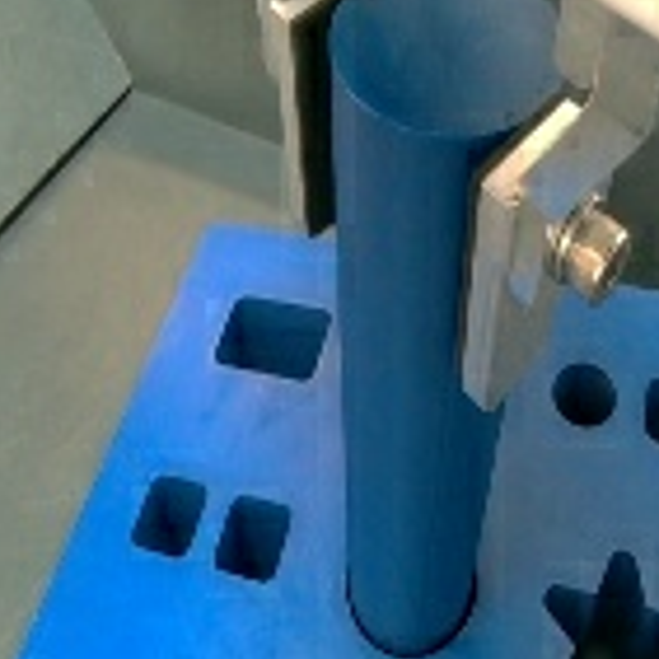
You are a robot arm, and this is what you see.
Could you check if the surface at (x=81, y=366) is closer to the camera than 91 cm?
Yep
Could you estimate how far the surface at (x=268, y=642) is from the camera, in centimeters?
23.0 cm
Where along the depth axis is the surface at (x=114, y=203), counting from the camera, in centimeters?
44.2 cm
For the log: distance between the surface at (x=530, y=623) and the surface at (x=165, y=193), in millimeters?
299 mm
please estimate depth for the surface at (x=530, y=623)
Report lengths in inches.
8.6 in
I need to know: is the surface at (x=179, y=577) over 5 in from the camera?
Yep
